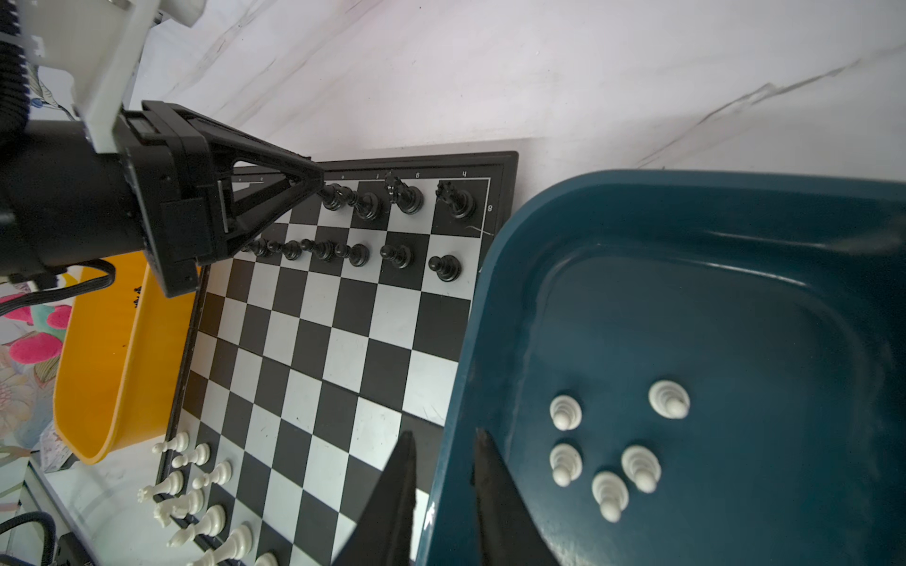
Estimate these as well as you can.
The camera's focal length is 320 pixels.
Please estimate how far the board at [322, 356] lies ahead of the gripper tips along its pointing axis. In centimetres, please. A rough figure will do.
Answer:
12 centimetres
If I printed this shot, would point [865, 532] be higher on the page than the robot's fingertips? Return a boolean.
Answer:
false
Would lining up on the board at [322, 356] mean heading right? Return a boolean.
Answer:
false
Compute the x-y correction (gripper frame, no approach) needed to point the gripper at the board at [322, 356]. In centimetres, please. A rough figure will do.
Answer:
left 9 centimetres, down 7 centimetres
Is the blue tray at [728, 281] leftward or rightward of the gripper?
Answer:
right
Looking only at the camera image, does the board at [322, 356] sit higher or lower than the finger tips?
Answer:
higher
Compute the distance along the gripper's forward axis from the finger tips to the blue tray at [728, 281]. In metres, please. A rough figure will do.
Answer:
0.07 metres
